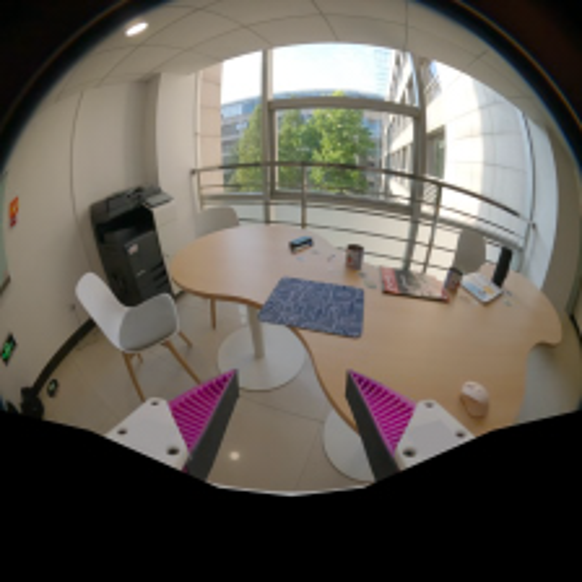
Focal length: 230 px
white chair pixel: (126, 318)
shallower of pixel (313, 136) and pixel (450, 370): Pixel (450, 370).
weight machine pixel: No weight machine visible.
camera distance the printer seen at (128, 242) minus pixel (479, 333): 0.80 m.
